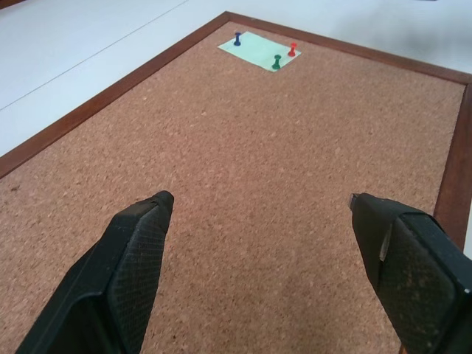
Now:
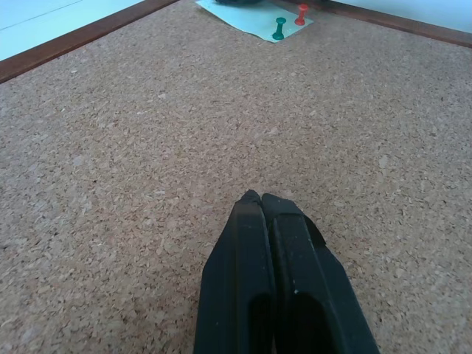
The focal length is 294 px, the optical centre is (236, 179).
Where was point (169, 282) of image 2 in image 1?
[222, 213]
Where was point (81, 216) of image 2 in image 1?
[171, 184]
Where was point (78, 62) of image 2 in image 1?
[145, 91]
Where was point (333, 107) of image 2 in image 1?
[310, 117]
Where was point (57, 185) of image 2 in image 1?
[155, 168]
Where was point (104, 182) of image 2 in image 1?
[180, 166]
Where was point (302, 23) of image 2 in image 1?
[293, 55]
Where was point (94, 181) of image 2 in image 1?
[174, 166]
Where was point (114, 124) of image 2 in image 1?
[178, 133]
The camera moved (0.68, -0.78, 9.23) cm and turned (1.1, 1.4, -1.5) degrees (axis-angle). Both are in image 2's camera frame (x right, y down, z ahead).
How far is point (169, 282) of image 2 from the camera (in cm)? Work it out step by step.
Match in image 1: (222, 213)
Lens distortion: small
Without the rotation = (222, 213) rotated by (-1.1, -1.4, 1.5) degrees = (214, 218)
Shift in y = 218 - 282 = -64 px
Pixels from centre = 218 - 179 = 39 px
Depth = (focal length * move down - pixels from centre * move ahead) / shift = (294 * (-0.78) - 39 * 9.23) / (-64) = (-229.32 - 359.97) / (-64) = -589.29 / (-64) = 9.2 cm
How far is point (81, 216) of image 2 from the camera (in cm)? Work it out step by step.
Match in image 1: (171, 184)
Lens distortion: small
Without the rotation = (171, 184) rotated by (-1.1, -1.4, 1.5) degrees = (163, 188)
Shift in x = 163 - 81 = 82 px
Pixels from centre = 163 - 236 = -73 px
Depth = (focal length * move right - pixels from centre * move ahead) / shift = (294 * 0.68 - (-73) * 9.23) / 82 = (199.92 - (-673.79)) / 82 = 873.71 / 82 = 10.7 cm
